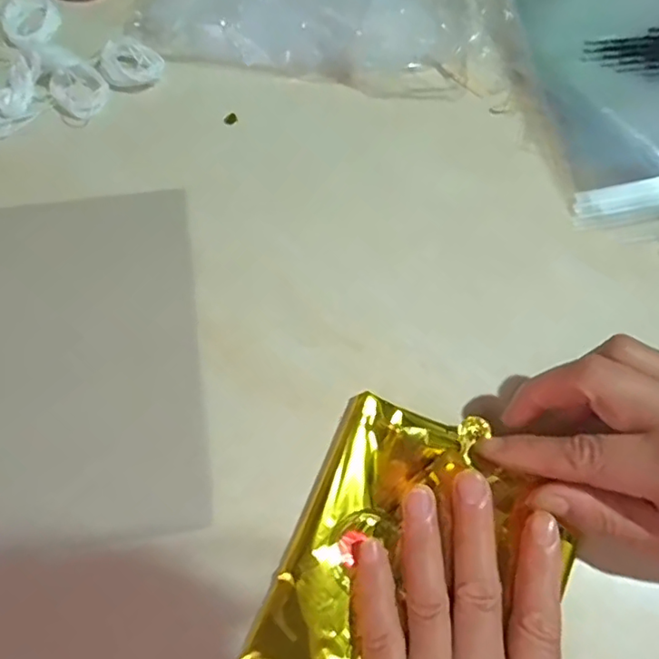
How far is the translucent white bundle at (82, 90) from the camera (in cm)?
35.2
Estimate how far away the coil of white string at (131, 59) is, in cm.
36.1
